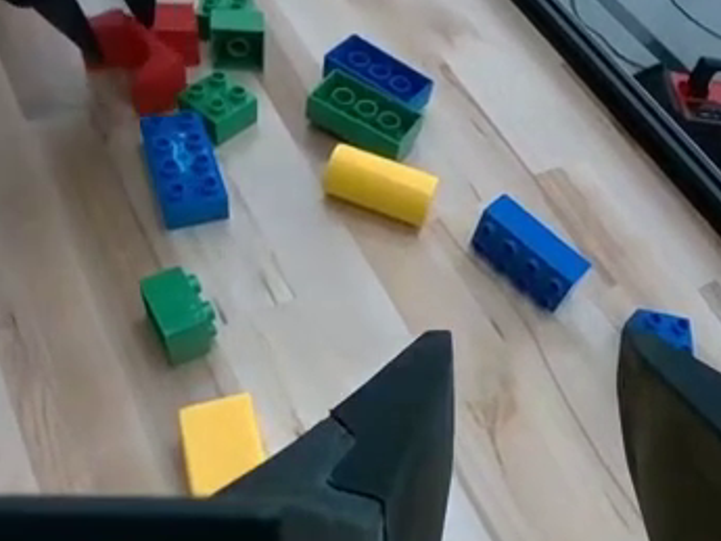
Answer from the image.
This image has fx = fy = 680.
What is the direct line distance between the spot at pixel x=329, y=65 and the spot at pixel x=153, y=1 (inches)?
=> 4.1 in
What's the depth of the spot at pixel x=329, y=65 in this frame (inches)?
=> 17.0 in
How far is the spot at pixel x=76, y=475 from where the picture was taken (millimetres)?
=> 305 mm
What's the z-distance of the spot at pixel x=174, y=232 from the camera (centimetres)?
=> 37.6 cm
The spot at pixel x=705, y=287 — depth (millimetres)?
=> 398 mm
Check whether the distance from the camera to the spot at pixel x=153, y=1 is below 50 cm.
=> Yes
